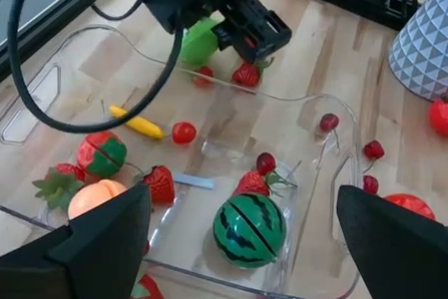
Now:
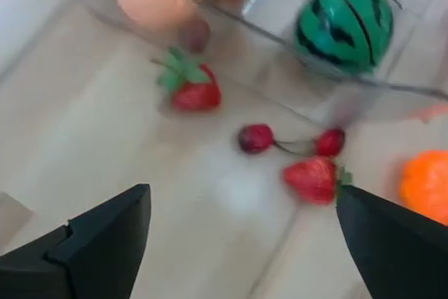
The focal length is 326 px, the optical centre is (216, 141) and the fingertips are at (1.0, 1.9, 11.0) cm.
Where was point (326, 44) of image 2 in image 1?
[235, 249]
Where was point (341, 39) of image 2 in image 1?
[244, 245]
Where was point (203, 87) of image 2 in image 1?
out of view
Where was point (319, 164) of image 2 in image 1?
out of view
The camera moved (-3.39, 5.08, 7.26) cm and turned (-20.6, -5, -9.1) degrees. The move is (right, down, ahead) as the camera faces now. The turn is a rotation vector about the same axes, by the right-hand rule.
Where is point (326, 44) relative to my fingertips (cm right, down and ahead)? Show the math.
Same point in image 1: (235, 249)
Lens distortion: small
Without the rotation = (235, 249) rotated by (20.6, 5, 9.1) degrees = (255, 133)
Disparity in y = 133 − 44 = 89 px
Pixels from centre = 133 − 141 = -8 px
Depth = (focal length × move down − pixels from centre × move ahead) / disparity = (326 × 5.08 − (-8) × 7.26) / 89 = (1656.08 − (-58.08)) / 89 = 1714.16 / 89 = 19.3 cm
Right of the camera = (x − centre x) × depth / focal length = (326 − 216) × 19.3 / 326 = 6.5 cm
Down from the camera = (y − centre y) × depth / focal length = (44 − 141) × 19.3 / 326 = -5.7 cm
Offset = (right, down, depth) − fingertips = (6.5, -5.7, 19.3) − (1.0, 1.9, 11.0) = (5.5, -7.6, 8.3) cm
Between the fingers? no
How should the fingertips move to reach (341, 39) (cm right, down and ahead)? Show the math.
Same point in image 1: (244, 245)
Lens distortion: small
Without the rotation = (244, 245) rotated by (20.6, 5, 9.1) degrees = (264, 130)
Disparity in y = 130 − 39 = 91 px
Pixels from centre = 130 − 141 = -11 px
Depth = (focal length × move down − pixels from centre × move ahead) / disparity = (326 × 5.08 − (-11) × 7.26) / 91 = (1656.08 − (-79.86)) / 91 = 1735.94 / 91 = 19.1 cm
Right of the camera = (x − centre x) × depth / focal length = (341 − 216) × 19.1 / 326 = 7.3 cm
Down from the camera = (y − centre y) × depth / focal length = (39 − 141) × 19.1 / 326 = -6.0 cm
Offset = (right, down, depth) − fingertips = (7.3, -6.0, 19.1) − (1.0, 1.9, 11.0) = (6.3, -7.9, 8.1) cm
Between the fingers? no
